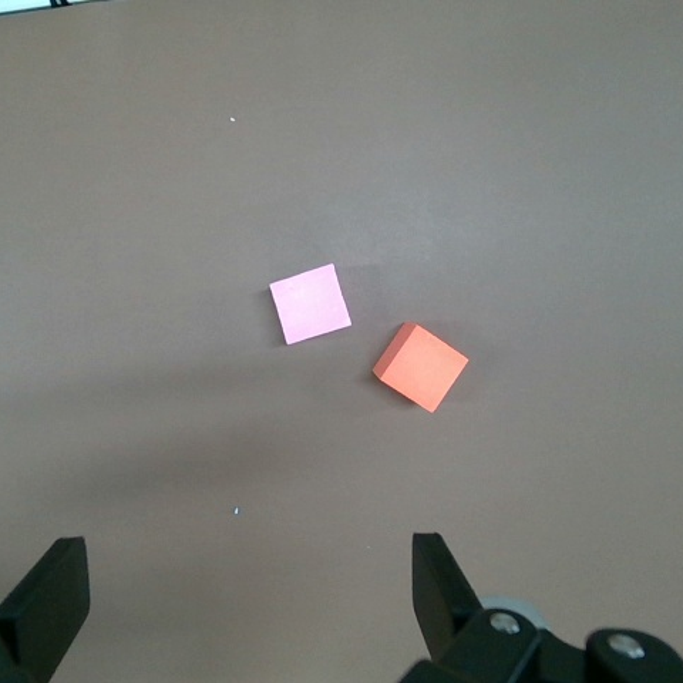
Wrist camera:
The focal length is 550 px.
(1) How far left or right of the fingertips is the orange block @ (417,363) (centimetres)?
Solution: Lining my fingers up with the orange block @ (417,363) takes a sideways move of 13.6 cm right.
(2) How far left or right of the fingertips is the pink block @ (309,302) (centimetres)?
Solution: Lining my fingers up with the pink block @ (309,302) takes a sideways move of 3.6 cm right.
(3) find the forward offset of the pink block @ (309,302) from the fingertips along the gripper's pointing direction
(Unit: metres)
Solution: The forward offset of the pink block @ (309,302) from the gripper's fingertips along the gripper's pointing direction is 0.360 m.
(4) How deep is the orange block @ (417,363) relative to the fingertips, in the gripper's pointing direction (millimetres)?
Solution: The along-axis distance from the fingertips to the orange block @ (417,363) works out to 352 mm.
